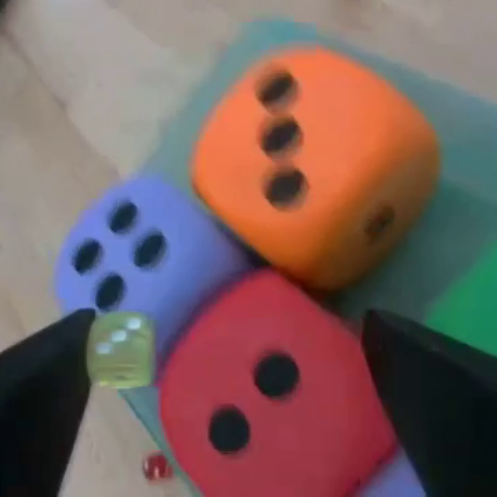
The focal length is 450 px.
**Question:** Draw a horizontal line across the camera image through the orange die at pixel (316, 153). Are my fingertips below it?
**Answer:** yes

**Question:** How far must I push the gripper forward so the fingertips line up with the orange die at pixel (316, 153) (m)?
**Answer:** 0.069 metres

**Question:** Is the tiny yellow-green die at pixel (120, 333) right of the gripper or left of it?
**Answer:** left

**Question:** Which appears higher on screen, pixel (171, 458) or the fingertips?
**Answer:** the fingertips

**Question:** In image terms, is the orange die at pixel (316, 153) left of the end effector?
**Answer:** no

